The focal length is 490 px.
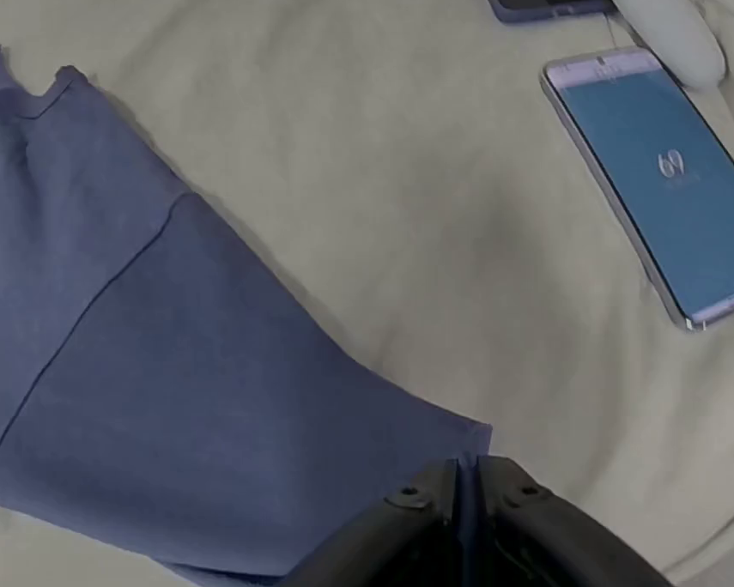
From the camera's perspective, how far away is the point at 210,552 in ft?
0.54

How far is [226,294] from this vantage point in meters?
0.20

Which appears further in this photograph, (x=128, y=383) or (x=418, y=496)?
(x=128, y=383)

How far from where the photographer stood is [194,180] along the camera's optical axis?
231 millimetres

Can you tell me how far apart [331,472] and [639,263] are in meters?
0.15

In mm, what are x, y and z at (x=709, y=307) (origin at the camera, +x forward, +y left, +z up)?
(160, -134, -8)

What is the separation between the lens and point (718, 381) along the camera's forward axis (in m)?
0.15

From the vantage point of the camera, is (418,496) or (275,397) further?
(275,397)

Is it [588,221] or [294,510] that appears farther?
[588,221]

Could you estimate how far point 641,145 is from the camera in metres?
0.19

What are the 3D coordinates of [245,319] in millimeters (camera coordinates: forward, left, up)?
(194, 49, -11)

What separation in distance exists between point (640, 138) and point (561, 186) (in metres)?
0.05

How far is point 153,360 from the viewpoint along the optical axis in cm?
19.6

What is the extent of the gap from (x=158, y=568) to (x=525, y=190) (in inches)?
8.75

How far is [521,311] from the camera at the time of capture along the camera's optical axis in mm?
179

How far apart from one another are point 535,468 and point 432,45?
0.713 feet

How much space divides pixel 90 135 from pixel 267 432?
197 millimetres

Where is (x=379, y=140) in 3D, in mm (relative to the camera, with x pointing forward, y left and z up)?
(221, -4, 71)

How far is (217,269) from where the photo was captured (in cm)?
20.4

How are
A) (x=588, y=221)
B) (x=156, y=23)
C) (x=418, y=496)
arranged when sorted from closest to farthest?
(x=418, y=496), (x=588, y=221), (x=156, y=23)

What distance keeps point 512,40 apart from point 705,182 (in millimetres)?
132

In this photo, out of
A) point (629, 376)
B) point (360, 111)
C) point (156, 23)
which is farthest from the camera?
point (156, 23)

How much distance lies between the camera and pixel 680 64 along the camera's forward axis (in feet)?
0.65
